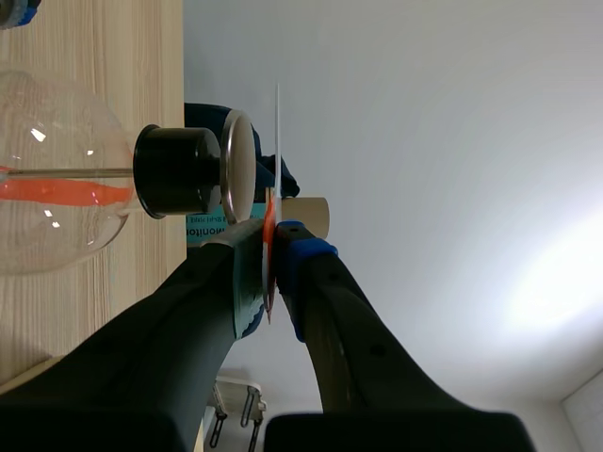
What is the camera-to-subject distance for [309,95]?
3.020 feet

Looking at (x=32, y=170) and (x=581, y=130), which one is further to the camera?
(x=581, y=130)

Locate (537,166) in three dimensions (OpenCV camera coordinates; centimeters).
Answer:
(66.9, -16.8, 106.1)

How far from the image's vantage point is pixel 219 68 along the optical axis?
86.7 centimetres

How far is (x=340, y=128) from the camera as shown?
0.987 metres

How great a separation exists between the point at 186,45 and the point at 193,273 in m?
0.882

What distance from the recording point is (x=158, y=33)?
1.415 feet

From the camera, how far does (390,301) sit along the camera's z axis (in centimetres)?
158.6

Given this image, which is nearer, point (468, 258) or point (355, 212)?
point (355, 212)

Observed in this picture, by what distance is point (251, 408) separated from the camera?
2.080 metres

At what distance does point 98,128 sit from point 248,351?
194.3 centimetres

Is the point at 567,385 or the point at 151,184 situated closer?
the point at 151,184

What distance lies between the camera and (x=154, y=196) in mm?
143

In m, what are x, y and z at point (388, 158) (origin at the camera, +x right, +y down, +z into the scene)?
(0.232, -0.187, 1.056)

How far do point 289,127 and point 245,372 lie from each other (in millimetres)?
1627

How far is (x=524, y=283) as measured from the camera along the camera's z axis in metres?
1.460

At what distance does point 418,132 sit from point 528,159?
342 mm
